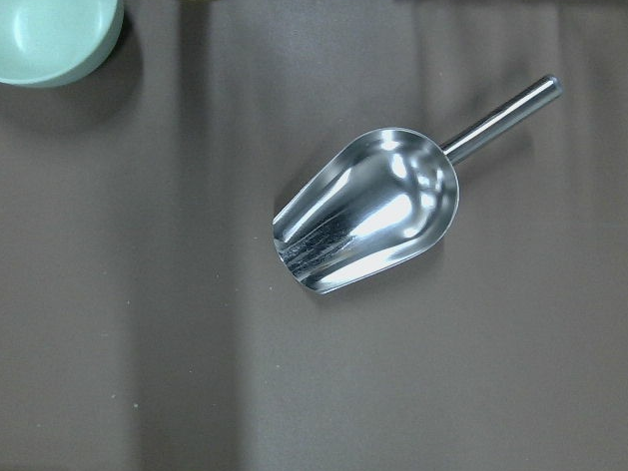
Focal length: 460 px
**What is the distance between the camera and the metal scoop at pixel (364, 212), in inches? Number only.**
13.8

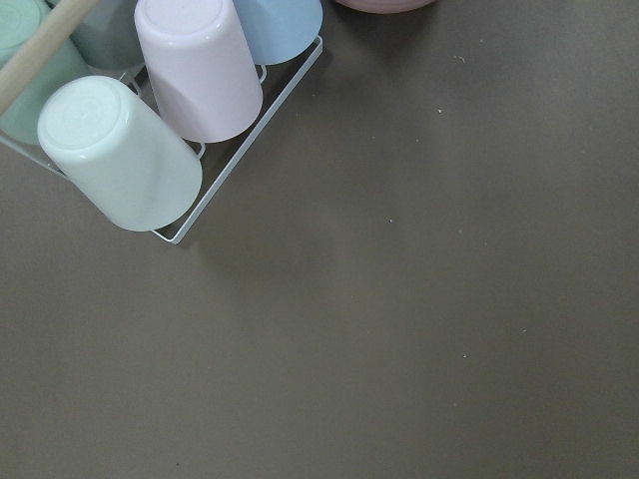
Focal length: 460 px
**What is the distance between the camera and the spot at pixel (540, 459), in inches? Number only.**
14.6

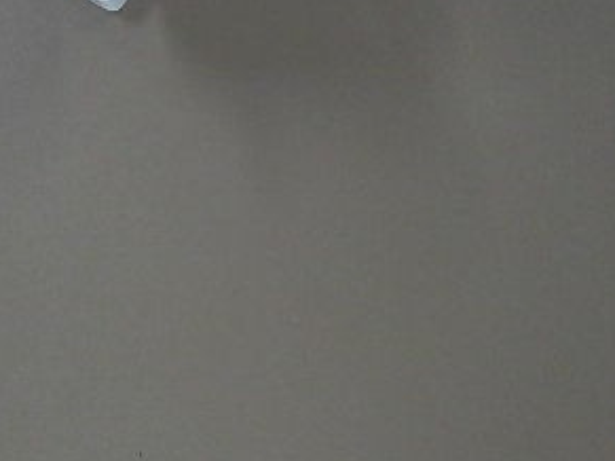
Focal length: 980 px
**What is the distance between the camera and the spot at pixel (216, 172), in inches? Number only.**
15.6

